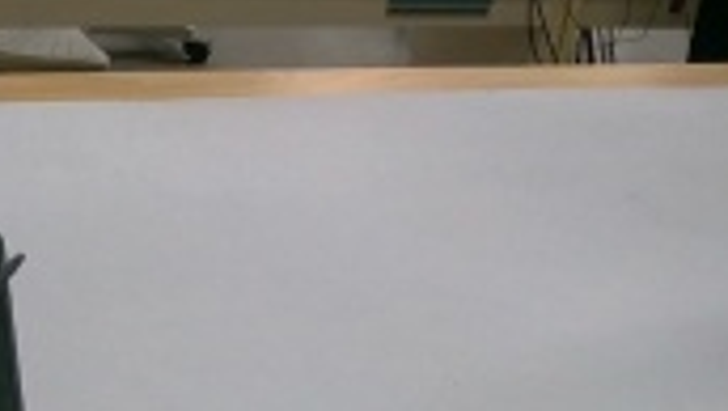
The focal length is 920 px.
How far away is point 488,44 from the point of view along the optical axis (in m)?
1.775

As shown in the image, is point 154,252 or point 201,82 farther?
point 201,82

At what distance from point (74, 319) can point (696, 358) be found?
0.210 meters

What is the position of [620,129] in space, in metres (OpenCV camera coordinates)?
(0.141, -0.042, 0.512)

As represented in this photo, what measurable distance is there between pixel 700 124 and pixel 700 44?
119.4 cm

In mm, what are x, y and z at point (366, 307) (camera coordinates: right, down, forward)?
(1, 36, 322)

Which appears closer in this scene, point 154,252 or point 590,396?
point 590,396

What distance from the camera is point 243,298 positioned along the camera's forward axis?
31.6 centimetres

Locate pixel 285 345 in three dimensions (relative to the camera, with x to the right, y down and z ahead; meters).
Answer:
(-0.025, 0.045, 0.296)

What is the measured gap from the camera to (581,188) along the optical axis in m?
0.433

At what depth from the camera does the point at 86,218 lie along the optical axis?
1.153 feet

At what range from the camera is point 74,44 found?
6.428 ft

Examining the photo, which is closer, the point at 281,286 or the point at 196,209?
the point at 281,286

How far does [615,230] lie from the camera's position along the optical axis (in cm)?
39.8

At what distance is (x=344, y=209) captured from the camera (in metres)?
0.386

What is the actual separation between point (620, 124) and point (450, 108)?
0.316ft

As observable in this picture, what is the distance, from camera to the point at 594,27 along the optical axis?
1839 millimetres

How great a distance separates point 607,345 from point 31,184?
232mm

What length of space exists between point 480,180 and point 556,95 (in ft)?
0.468

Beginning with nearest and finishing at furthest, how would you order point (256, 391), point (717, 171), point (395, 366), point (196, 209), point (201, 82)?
point (256, 391)
point (395, 366)
point (196, 209)
point (717, 171)
point (201, 82)

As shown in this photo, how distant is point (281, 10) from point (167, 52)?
675 mm

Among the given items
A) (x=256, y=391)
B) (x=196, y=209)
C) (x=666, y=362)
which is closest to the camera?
(x=256, y=391)

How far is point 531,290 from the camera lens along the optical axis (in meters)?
0.346
